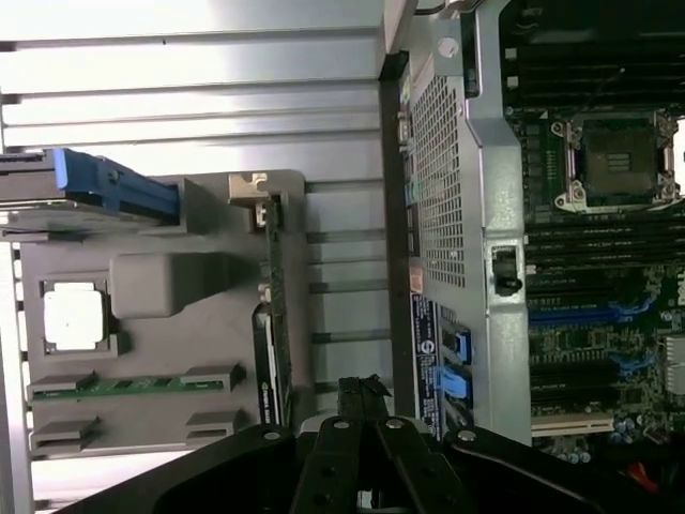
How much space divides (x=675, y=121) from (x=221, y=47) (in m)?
0.353

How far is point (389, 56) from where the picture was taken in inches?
11.06

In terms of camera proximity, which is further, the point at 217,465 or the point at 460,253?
the point at 460,253

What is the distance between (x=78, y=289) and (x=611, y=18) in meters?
0.425

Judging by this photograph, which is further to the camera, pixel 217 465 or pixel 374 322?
pixel 374 322

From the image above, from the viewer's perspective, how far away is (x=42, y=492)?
331 mm

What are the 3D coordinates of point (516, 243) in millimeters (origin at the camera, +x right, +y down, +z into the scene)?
(70, -7, 168)

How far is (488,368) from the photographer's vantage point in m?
0.170

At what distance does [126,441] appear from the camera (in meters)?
0.325

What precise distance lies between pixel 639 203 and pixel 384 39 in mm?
229

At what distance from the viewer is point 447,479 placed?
0.264 ft

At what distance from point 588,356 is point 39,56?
0.487 m

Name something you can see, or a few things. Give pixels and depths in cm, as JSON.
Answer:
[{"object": "motherboard", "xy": [599, 322], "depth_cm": 32.2}, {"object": "tray", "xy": [162, 290], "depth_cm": 18.6}]

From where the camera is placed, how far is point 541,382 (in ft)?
1.057

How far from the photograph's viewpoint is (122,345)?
1.040 feet

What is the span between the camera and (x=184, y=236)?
1.054 ft

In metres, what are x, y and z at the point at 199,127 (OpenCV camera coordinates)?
(-0.111, -0.105, 0.329)

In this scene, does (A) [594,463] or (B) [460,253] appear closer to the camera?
(B) [460,253]
